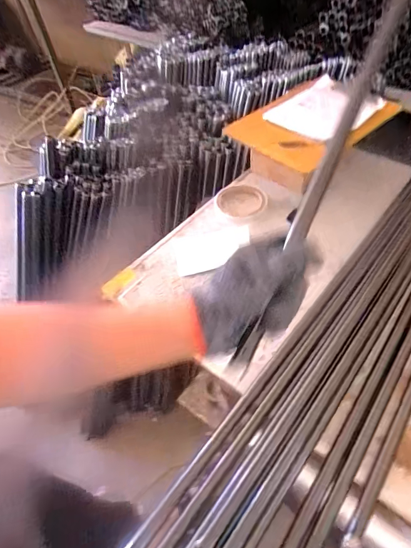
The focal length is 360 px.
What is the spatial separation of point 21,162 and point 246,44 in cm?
191.4

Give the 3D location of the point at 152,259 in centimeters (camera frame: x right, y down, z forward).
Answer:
(-8.5, -2.2, 60.9)

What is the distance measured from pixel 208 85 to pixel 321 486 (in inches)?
43.31

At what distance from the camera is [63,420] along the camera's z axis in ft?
4.10

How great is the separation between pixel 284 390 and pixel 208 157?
0.69m

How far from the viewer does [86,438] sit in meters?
1.24

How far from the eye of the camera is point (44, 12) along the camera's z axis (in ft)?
6.94

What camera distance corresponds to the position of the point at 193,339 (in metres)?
0.29

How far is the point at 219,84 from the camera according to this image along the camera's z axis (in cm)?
108.1

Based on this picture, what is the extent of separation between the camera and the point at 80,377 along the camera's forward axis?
29.4cm

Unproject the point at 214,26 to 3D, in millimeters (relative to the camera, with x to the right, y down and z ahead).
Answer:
(34, -759, 1120)

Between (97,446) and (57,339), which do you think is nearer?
(57,339)

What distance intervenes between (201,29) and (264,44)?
0.981ft

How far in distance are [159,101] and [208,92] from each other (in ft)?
0.50

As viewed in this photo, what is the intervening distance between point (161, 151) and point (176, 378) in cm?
77.5

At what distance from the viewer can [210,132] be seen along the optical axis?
3.271ft

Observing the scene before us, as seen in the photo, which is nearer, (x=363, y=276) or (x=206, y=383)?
(x=363, y=276)

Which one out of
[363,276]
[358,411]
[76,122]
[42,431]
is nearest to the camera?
[358,411]

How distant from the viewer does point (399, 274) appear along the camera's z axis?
51.6 cm

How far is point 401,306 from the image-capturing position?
486mm

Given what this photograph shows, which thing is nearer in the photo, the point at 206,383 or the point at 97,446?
the point at 206,383

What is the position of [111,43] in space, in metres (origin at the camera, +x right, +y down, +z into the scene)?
(-0.453, -1.138, 1.860)

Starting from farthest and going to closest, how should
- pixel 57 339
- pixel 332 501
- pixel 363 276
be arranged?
pixel 363 276 → pixel 332 501 → pixel 57 339
